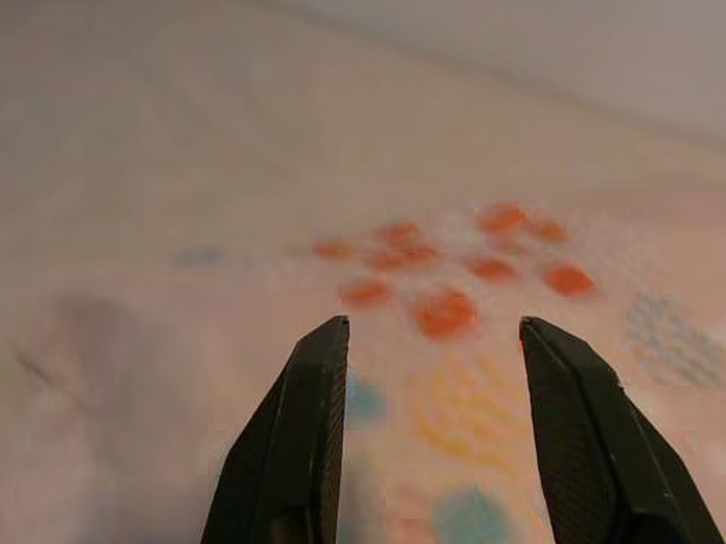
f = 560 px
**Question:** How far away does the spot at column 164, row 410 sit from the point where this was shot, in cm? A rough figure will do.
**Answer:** 28 centimetres

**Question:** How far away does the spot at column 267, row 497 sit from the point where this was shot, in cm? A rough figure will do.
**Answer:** 7 centimetres

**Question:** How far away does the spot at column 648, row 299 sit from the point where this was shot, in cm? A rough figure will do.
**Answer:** 32 centimetres

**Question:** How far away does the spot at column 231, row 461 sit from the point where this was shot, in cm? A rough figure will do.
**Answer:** 8 centimetres

